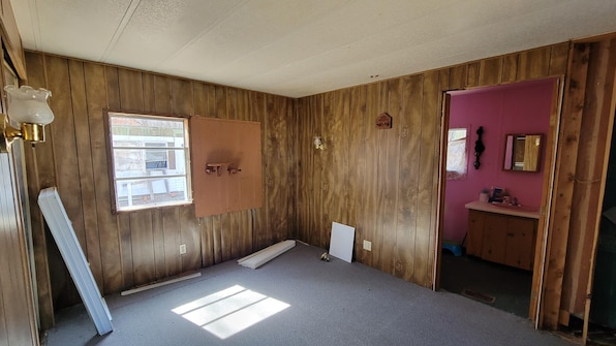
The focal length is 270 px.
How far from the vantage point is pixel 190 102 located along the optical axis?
10.6ft

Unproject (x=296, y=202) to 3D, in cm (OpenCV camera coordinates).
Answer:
(-19, 50, 442)

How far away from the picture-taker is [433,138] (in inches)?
110

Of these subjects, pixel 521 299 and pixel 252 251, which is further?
pixel 252 251

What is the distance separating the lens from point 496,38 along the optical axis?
1.96 meters

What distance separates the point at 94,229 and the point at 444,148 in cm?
363

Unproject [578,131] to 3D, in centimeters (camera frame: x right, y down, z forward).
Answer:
(214, -33, 206)

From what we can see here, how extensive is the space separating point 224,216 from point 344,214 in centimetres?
164

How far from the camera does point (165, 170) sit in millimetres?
3179

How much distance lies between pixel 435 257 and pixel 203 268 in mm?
2781

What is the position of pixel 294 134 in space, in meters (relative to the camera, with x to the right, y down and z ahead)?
(-0.22, -0.61, 4.29)

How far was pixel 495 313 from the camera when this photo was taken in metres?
2.42

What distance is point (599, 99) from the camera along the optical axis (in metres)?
1.98

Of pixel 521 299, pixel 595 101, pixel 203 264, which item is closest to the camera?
pixel 595 101

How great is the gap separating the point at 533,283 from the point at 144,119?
164 inches

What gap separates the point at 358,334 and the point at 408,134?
208 cm

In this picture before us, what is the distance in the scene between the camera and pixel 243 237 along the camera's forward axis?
12.5 ft

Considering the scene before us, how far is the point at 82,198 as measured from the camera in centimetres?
264

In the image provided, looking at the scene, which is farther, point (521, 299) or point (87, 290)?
point (521, 299)

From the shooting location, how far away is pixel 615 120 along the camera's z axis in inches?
77.0

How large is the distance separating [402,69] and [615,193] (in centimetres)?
201

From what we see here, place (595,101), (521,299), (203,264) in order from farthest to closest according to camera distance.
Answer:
1. (203,264)
2. (521,299)
3. (595,101)
